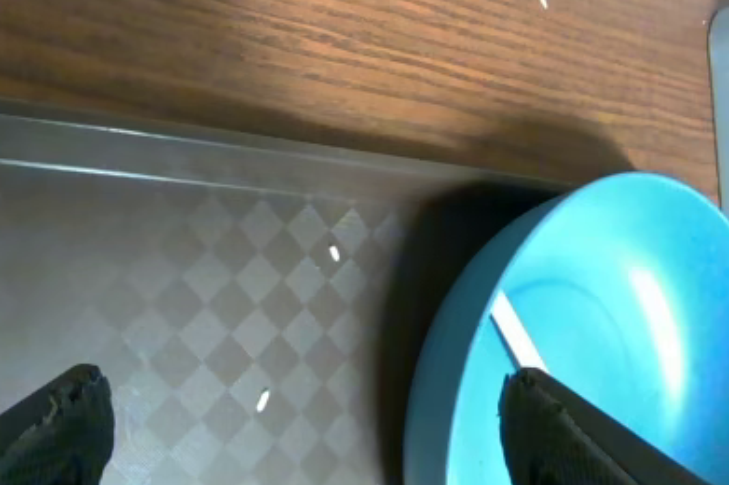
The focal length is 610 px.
The lateral correction needed for the light-blue cup at pixel (625, 271) is to the right.
Along where the gripper points, the separation between its tips and the light-blue cup at pixel (625, 271) is 6.2 inches.
